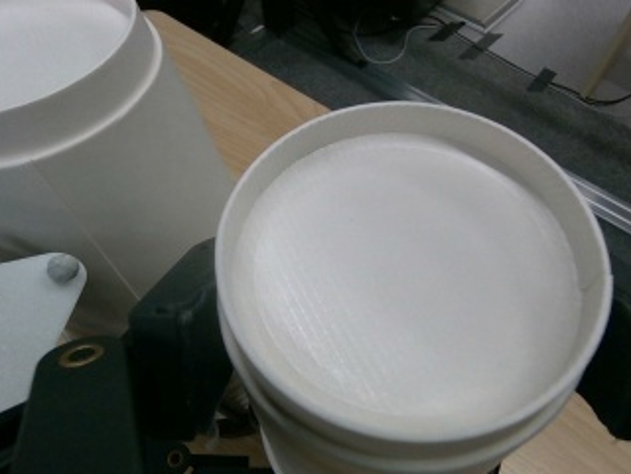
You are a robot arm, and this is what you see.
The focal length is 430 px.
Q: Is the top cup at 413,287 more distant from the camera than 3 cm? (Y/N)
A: Y.
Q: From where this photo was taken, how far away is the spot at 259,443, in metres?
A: 0.277 m.
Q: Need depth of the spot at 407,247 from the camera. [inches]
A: 3.0 in.
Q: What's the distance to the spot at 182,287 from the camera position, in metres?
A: 0.075 m.
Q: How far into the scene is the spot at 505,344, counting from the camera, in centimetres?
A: 6.7 cm.
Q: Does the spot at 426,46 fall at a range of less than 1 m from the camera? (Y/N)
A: N.
